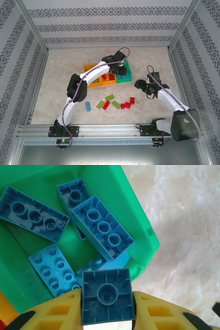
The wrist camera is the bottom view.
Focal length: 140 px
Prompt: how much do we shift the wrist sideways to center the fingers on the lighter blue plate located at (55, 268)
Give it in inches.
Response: left by 2.3 inches

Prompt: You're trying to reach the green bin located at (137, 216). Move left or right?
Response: right

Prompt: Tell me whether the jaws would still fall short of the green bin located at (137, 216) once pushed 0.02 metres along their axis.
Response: yes

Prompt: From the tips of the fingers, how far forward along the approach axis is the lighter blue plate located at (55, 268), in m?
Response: 0.052 metres

